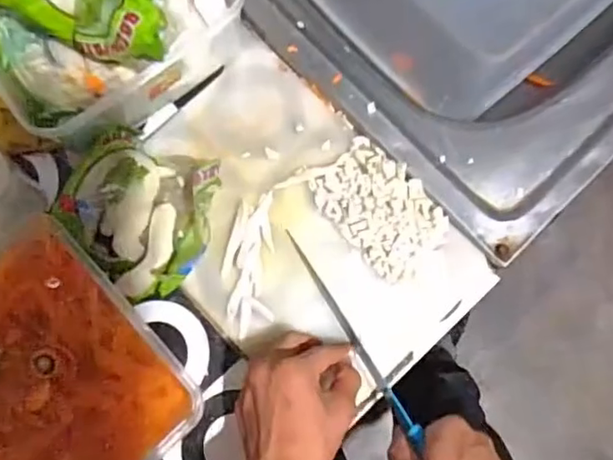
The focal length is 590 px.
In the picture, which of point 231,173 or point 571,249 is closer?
point 231,173

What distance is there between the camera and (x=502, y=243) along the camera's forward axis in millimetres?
483

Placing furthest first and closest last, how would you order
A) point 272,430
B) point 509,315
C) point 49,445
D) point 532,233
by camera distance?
point 509,315 → point 532,233 → point 49,445 → point 272,430

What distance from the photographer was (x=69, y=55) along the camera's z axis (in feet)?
1.587

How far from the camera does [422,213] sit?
1.604 feet

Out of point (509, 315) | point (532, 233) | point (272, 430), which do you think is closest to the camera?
point (272, 430)

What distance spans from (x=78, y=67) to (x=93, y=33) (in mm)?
57

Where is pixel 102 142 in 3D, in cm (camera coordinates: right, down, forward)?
(-16.1, -6.9, 46.3)

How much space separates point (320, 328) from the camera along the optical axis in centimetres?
48.2

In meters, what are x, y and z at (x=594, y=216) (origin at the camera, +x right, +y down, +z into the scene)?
(0.623, -0.030, 1.268)

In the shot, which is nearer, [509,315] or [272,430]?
[272,430]

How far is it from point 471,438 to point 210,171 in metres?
0.274

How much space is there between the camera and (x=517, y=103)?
61.5 cm

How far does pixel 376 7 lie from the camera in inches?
21.79

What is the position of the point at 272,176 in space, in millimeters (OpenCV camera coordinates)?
(-29, -46, 504)

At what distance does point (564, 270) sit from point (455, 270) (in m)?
0.903

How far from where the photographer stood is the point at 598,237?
1.276 m

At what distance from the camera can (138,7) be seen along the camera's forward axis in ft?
1.329

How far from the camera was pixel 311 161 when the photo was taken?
503mm

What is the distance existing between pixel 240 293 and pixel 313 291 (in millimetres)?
60

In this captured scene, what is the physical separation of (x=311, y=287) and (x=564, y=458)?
1015mm

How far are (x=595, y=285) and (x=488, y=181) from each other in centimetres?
92.6

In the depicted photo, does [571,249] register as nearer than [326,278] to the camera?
No
